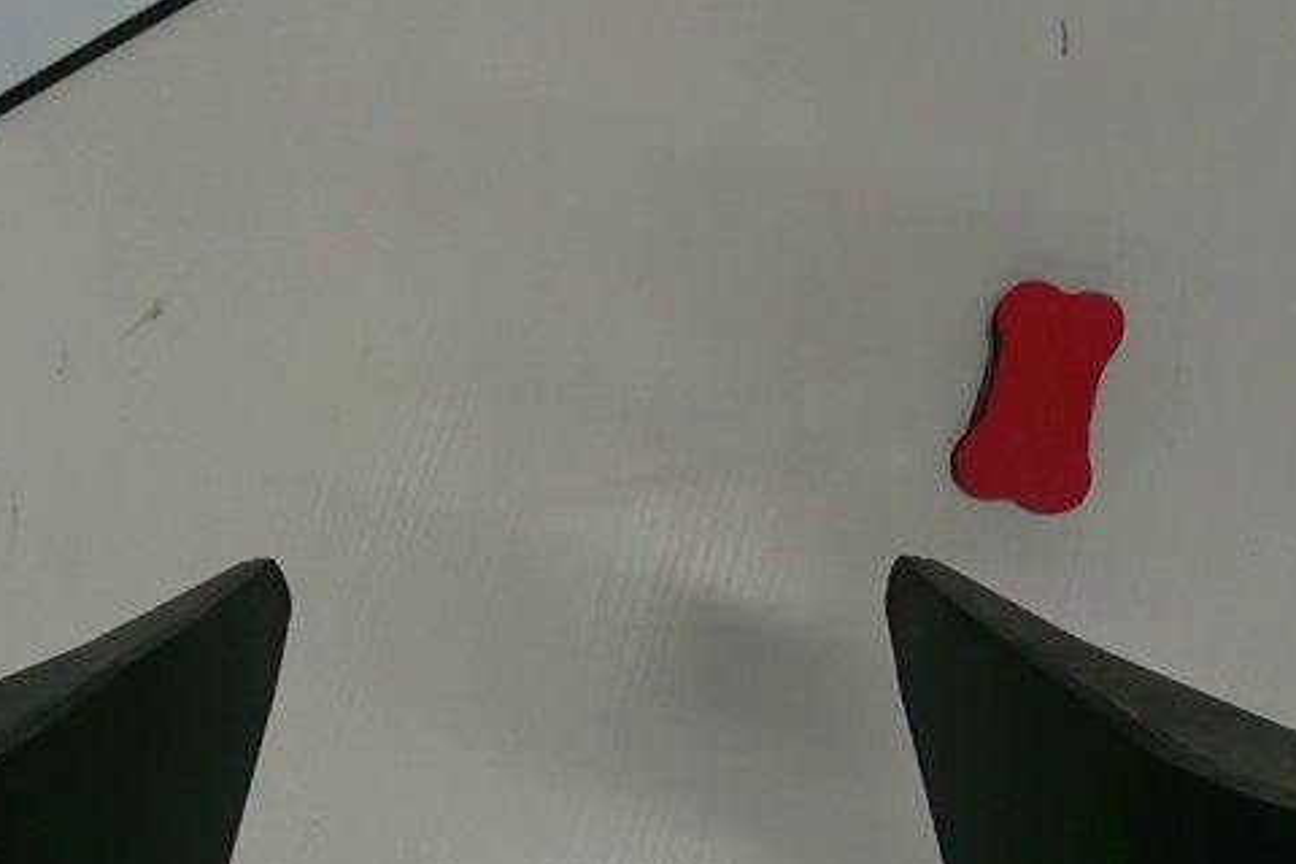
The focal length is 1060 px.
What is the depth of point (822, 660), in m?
0.348
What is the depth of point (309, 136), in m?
0.412
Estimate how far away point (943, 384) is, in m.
0.350
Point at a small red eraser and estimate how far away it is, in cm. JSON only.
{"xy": [1024, 449], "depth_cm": 32.7}
